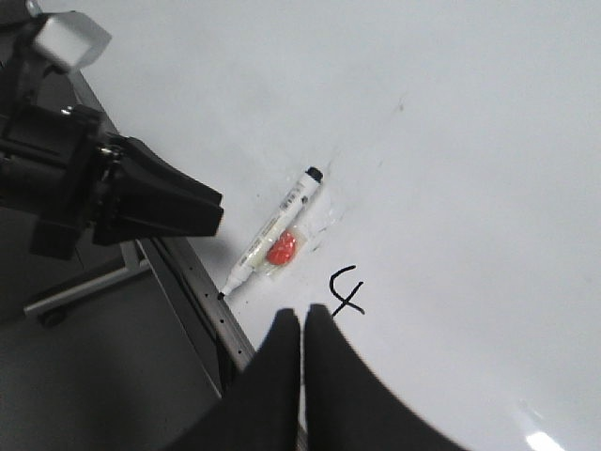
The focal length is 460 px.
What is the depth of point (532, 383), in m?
0.262
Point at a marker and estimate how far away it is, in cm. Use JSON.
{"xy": [307, 183], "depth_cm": 36.9}
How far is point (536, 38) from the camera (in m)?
0.308
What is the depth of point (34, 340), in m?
1.314
